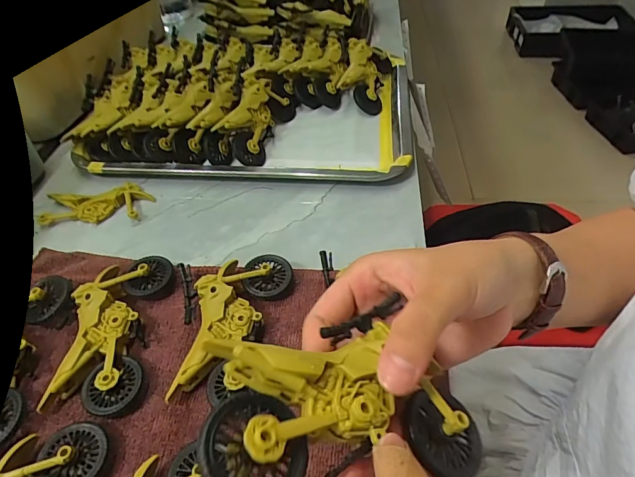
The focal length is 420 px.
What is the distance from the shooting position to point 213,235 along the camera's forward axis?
36.3cm

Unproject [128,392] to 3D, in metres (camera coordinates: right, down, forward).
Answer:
(-0.116, 0.095, 0.256)

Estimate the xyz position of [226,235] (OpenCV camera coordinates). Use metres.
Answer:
(-0.079, -0.003, 0.363)

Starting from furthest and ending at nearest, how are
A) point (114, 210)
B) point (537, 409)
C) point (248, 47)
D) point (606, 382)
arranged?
1. point (248, 47)
2. point (114, 210)
3. point (537, 409)
4. point (606, 382)

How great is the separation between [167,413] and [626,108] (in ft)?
7.151

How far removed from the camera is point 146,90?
439mm

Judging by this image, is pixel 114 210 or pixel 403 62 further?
pixel 403 62

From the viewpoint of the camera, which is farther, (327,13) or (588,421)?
(327,13)

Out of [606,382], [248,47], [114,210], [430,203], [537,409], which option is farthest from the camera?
[430,203]

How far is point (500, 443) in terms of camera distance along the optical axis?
32.6cm

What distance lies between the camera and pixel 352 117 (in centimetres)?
47.7

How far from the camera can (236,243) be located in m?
0.356

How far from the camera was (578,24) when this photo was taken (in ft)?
7.434

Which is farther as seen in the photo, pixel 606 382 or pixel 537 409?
pixel 537 409

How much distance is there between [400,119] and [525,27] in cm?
240.2

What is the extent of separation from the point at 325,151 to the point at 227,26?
0.863 feet

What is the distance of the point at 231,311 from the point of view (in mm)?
284

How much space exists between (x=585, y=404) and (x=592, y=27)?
2.630m

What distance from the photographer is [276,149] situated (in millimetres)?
444

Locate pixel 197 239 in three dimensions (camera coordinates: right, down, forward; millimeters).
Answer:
(-105, 1, 361)

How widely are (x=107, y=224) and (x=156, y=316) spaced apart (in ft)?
0.406

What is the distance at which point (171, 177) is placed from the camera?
1.360ft

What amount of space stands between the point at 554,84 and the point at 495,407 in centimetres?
221.9
